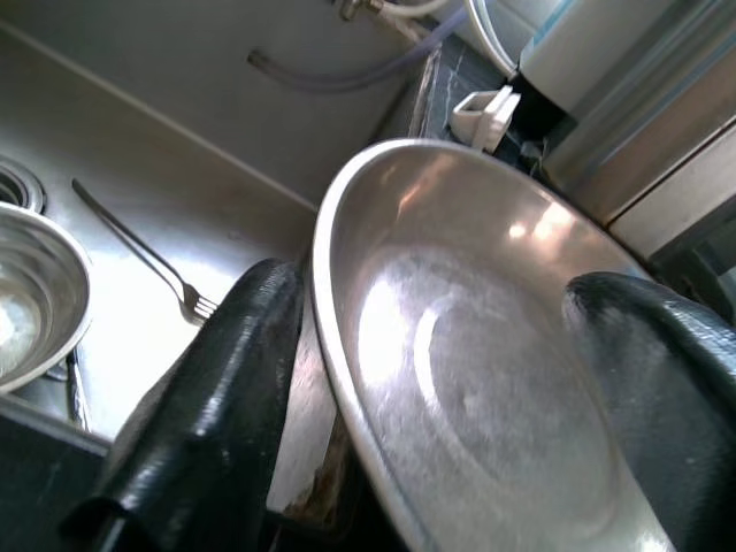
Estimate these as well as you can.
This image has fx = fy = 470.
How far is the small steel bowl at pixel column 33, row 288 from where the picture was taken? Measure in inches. 13.1 inches.
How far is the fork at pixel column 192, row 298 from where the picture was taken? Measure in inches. 16.2 inches.
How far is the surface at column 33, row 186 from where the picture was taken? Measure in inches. 15.9 inches.
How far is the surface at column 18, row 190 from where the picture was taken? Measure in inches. 15.6 inches.
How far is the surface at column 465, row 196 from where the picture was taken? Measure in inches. 7.4 inches.
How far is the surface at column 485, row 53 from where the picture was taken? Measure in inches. 15.7 inches.
